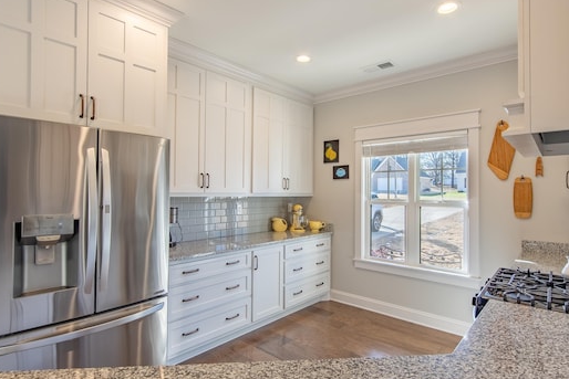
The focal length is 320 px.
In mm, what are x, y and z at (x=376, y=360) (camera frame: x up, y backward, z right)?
(-448, -834, 243)

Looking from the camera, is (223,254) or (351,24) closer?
(351,24)

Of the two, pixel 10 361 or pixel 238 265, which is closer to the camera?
pixel 10 361

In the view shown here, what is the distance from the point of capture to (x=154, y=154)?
7.00 feet

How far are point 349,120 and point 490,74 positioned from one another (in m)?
1.55

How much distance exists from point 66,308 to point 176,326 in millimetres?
970

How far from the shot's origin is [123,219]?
1983 millimetres

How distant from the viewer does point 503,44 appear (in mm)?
2640

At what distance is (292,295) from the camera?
11.7 feet

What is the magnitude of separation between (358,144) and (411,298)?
184 cm

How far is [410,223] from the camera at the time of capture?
3.46m

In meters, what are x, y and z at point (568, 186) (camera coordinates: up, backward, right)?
(0.03, -2.40, 2.24)

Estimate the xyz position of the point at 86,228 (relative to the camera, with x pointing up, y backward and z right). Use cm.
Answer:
(-21, -182, -106)

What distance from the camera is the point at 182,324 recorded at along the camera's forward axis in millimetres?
2615

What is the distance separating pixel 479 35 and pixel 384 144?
1.40 m

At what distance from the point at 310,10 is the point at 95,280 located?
2192 mm

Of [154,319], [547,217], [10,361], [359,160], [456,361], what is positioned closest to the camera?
[456,361]

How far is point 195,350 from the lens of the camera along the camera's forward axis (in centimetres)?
277

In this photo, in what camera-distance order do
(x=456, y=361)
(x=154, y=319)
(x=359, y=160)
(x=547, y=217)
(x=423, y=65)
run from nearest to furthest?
(x=456, y=361), (x=154, y=319), (x=547, y=217), (x=423, y=65), (x=359, y=160)

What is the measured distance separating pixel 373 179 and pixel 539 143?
2446 mm

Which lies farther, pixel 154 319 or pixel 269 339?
pixel 269 339

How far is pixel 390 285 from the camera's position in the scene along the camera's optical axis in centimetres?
356

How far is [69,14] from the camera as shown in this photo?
1.91 m
